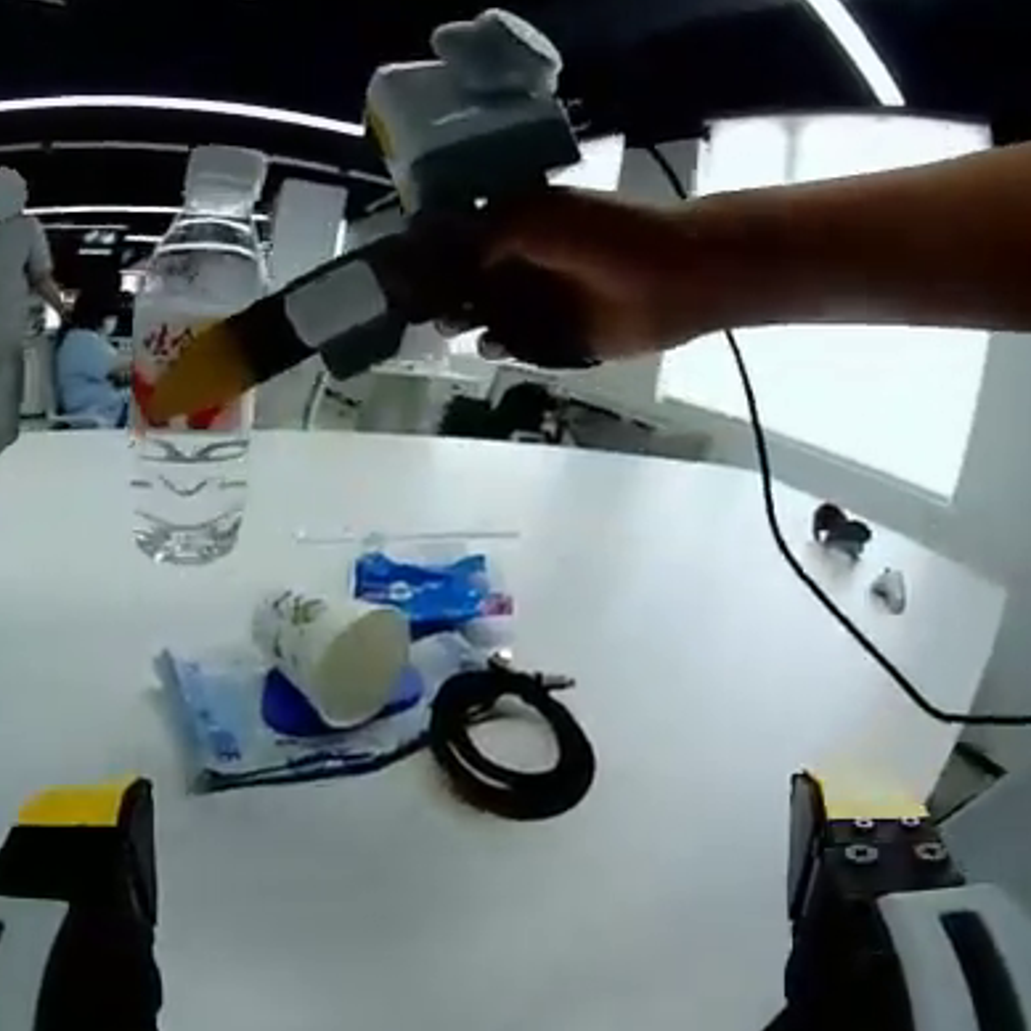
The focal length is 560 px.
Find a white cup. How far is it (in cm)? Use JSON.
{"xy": [343, 648], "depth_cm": 29.7}
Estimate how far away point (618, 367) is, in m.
3.162
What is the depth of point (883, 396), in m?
1.872
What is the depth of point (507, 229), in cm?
17.2
